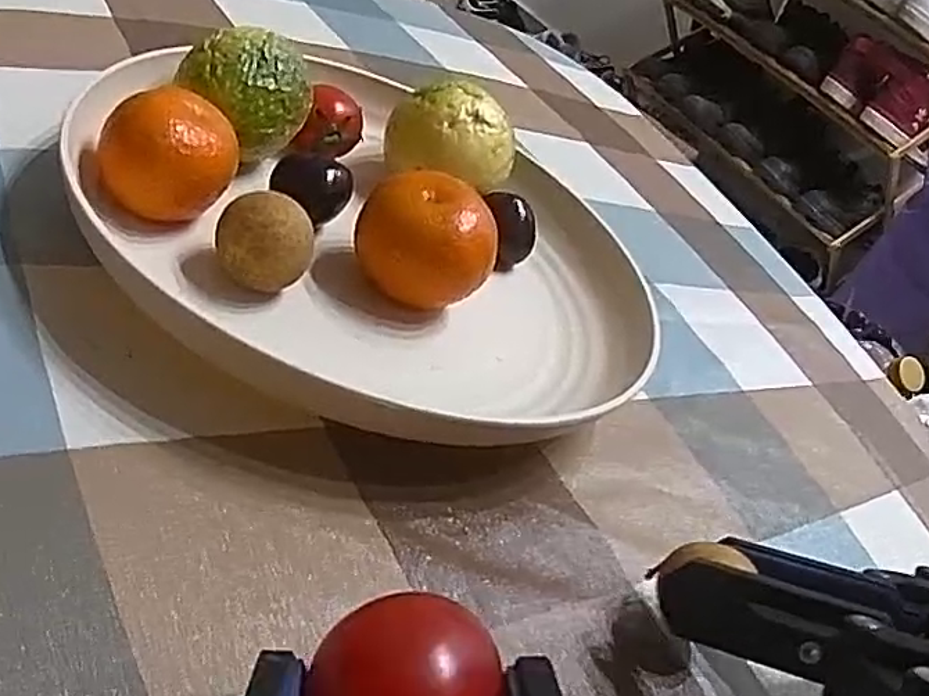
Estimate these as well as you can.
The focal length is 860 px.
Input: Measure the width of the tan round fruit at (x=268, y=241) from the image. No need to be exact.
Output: 3 centimeters.
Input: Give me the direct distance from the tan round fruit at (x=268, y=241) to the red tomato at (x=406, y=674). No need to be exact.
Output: 14 centimeters.
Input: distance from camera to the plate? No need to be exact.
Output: 27 centimeters.
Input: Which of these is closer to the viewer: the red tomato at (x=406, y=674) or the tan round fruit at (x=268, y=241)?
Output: The red tomato.
